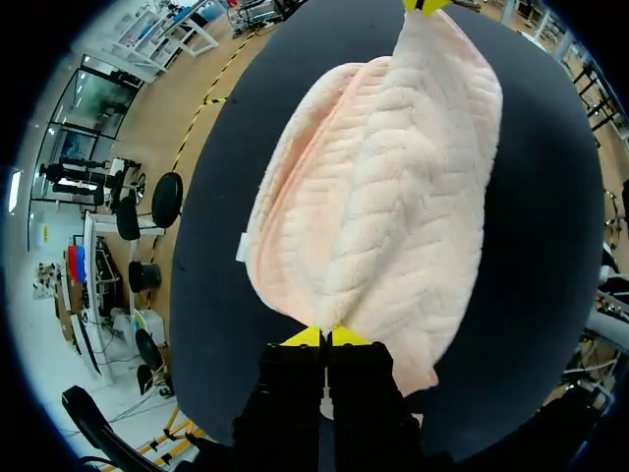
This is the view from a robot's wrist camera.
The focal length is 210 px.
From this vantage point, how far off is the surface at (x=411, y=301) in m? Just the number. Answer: 0.124
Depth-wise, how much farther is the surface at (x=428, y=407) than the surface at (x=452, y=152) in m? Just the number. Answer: 0.040
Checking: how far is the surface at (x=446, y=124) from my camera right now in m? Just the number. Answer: 0.123
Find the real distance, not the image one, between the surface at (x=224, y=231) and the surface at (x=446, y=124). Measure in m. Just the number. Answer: 0.254
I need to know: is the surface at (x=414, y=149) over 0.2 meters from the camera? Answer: nope
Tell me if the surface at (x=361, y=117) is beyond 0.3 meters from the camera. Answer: nope
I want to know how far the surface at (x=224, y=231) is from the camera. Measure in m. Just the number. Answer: 0.231
